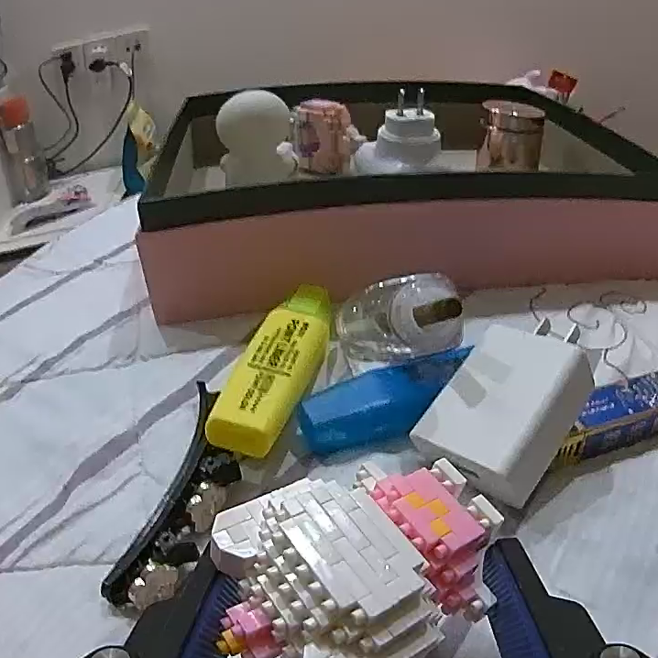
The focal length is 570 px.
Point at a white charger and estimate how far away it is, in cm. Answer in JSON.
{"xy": [507, 411], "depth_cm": 16.1}
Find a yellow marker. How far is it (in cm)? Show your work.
Location: (278, 367)
Opposite edges: (245, 353), (306, 390)
Apparent span = sqrt((306 - 245)^2 + (390 - 353)^2) = 71 px
Actual span ≈ 2.5 cm
Distance from the camera = focal length * actual span / apparent span = 570 * 2.5 / 71 = 20.1 cm
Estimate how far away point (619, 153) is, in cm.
30.3
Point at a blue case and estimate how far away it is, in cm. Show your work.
Location: (369, 408)
Opposite edges: (380, 367), (398, 436)
Apparent span = sqrt((398 - 380)^2 + (436 - 367)^2) = 71 px
Actual span ≈ 2.5 cm
Distance from the camera = focal length * actual span / apparent span = 570 * 2.5 / 71 = 20.1 cm
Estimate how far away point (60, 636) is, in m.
0.131
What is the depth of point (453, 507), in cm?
11.1
